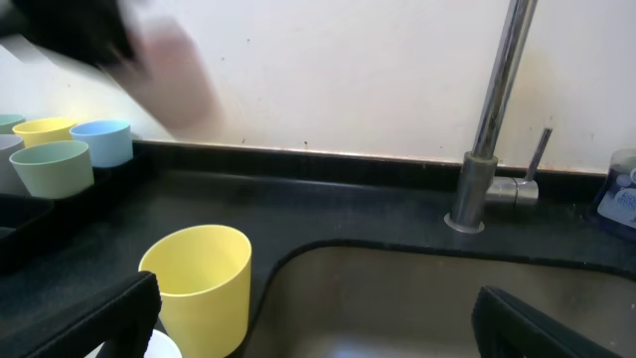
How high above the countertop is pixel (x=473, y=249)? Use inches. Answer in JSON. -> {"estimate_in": 0.0}
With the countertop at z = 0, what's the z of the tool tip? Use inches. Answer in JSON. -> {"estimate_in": 6.3}
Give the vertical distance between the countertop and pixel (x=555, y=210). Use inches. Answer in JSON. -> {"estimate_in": 0.0}
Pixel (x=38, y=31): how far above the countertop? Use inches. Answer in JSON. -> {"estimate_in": 8.6}
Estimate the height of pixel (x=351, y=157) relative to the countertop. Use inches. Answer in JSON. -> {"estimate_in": 1.6}
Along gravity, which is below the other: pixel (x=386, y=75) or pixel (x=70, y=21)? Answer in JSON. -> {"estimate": "pixel (x=386, y=75)"}
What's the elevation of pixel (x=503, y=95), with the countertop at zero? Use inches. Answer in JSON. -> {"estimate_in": 6.2}
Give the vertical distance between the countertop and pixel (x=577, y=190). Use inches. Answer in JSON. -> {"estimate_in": 0.7}
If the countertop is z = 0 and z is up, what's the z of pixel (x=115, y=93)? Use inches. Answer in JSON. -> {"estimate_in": 4.7}
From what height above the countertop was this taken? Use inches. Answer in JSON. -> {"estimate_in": 9.3}
